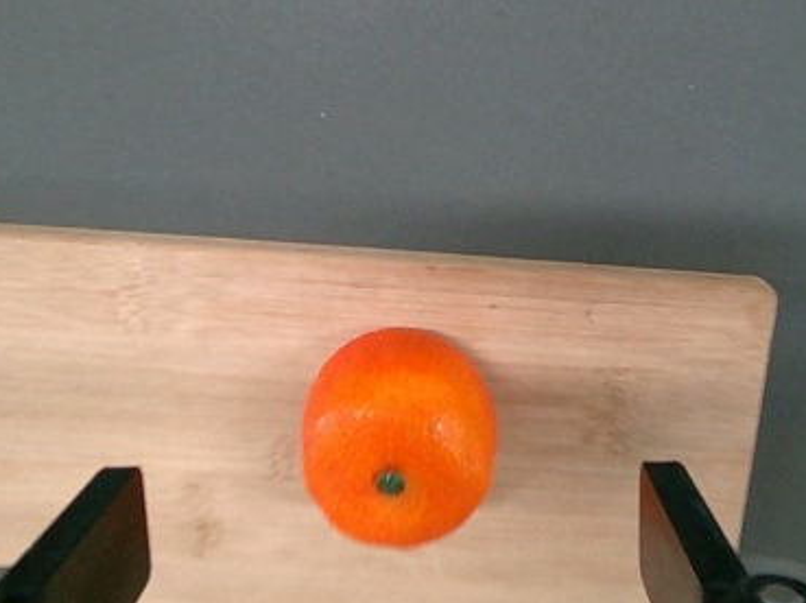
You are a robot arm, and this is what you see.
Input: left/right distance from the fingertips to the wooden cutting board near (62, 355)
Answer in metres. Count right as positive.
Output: -0.138
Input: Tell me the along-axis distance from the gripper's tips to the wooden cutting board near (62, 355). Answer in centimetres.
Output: 15.7
